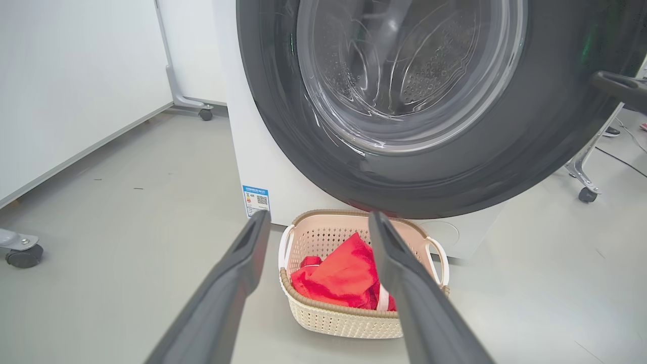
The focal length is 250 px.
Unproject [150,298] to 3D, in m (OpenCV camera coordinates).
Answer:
(-0.302, 0.182, 0.415)

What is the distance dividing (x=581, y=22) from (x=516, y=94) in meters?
0.10

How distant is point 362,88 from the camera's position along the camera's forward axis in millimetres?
433

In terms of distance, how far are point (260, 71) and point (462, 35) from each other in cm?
30.5

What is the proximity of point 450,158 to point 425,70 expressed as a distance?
0.15m

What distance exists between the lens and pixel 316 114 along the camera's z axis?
1.383ft

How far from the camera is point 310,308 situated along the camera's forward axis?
0.36 meters

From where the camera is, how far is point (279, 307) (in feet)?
1.48

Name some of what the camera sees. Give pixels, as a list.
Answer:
- white wall panel (76, 76)
- castor (22, 255)

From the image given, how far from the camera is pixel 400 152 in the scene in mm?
411

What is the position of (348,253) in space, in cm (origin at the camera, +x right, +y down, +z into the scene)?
(4.3, 10.7, 43.7)

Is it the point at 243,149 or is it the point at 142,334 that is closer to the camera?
the point at 142,334

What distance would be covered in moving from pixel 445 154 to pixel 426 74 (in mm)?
134

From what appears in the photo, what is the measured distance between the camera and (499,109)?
34.8 centimetres

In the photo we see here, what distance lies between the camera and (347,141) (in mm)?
428

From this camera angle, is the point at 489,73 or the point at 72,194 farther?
the point at 72,194

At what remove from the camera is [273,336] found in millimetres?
413
